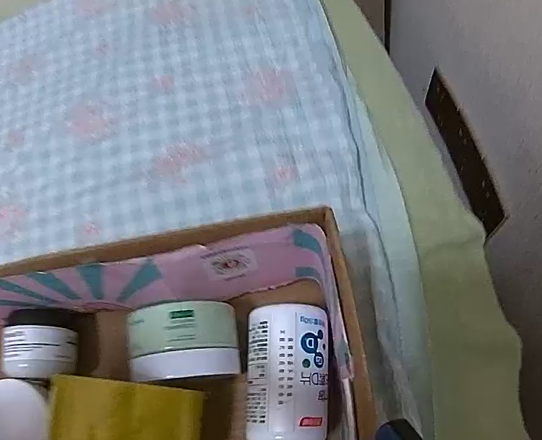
As seen in the photo, which lies farther from the camera: point 283,214 or point 169,153?
(1) point 169,153
(2) point 283,214
-> (1) point 169,153
At what distance from the camera does point 375,164 appear?
(1) 0.504 metres
(2) 0.336 metres
-> (2) 0.336 metres
If I'm looking through this camera, how far away is point 357,21?
(1) 0.950 metres
(2) 0.208 metres
(3) 0.444 metres
(4) 0.097 metres
-> (3) 0.444 metres
How do point 498,92 and point 225,124 compare, which is closer to the camera?
(1) point 498,92
(2) point 225,124
-> (2) point 225,124
Measure point 375,164 to point 283,214, straight line.
(1) 0.141 metres
(2) 0.082 metres
(3) 0.047 metres
(4) 0.027 metres
-> (1) 0.141 metres
What's the depth to point 399,225?
(1) 0.316 metres
(2) 0.096 metres
(3) 0.053 metres
(4) 0.174 metres
-> (1) 0.316 metres
How long would a straight line from point 357,21 to point 169,153 be?
(1) 0.119 metres
(2) 0.257 metres
-> (2) 0.257 metres
